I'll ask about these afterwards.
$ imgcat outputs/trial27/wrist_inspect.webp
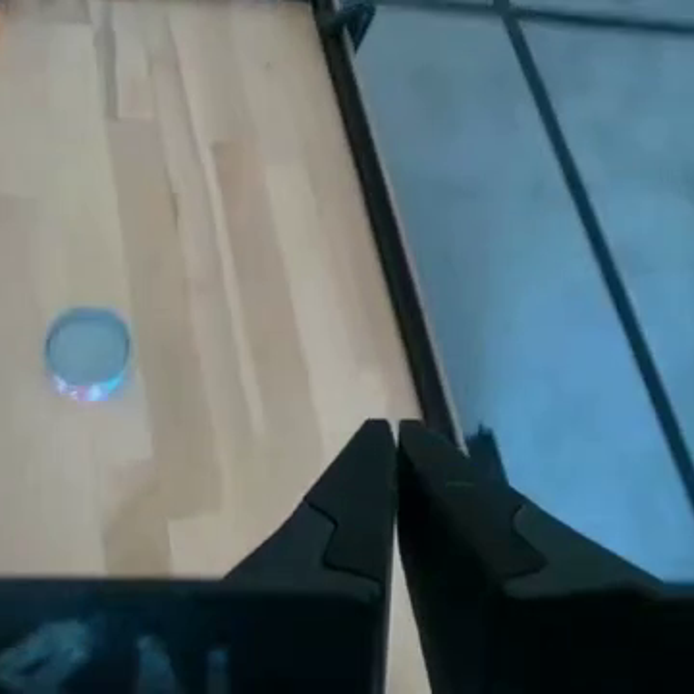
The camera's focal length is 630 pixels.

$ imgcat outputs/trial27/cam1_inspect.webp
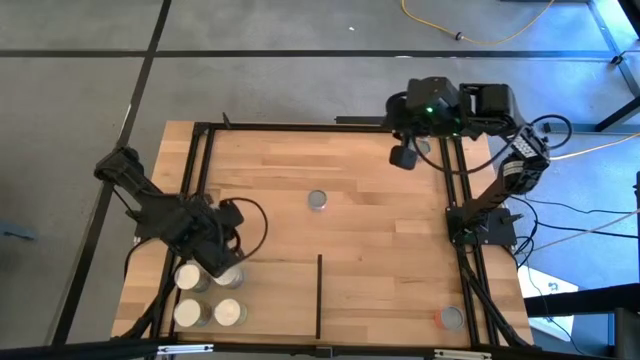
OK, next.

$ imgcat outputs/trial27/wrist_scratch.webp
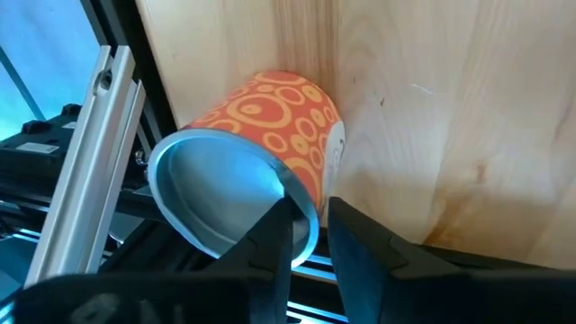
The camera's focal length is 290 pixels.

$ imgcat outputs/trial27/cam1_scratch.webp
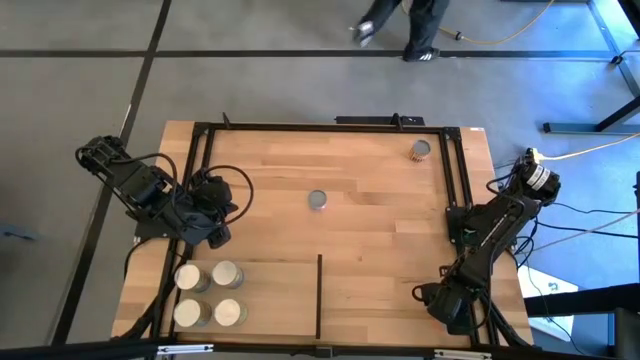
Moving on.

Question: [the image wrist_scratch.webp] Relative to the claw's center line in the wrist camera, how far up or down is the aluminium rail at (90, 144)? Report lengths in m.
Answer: 0.014 m up

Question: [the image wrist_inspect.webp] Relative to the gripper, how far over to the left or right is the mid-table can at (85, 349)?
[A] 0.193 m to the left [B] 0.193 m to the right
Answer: [A] 0.193 m to the left

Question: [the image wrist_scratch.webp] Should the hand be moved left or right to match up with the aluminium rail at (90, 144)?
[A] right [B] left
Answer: [B] left

